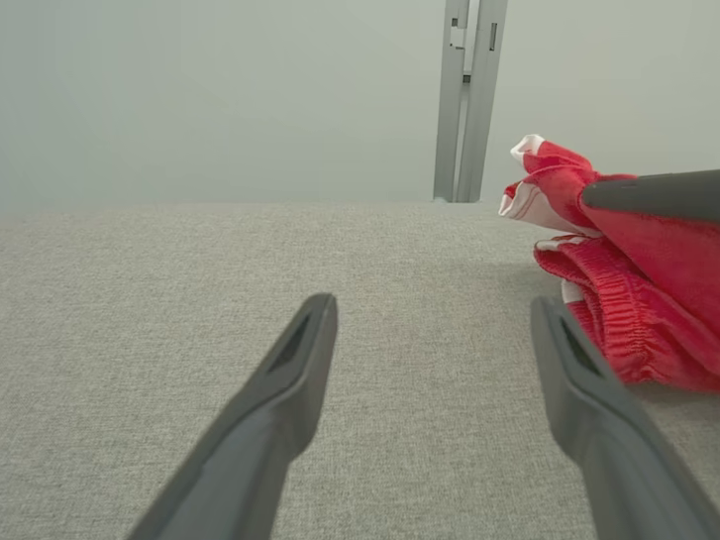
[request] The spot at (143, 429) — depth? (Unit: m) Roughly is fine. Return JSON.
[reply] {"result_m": 0.24}
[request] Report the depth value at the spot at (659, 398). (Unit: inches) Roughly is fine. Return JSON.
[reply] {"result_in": 9}
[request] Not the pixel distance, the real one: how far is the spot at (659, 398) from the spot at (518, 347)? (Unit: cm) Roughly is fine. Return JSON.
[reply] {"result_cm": 8}
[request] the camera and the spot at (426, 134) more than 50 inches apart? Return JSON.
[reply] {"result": false}
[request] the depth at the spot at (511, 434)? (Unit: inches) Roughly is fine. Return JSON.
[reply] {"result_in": 9}
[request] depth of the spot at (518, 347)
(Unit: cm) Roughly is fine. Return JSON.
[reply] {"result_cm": 27}
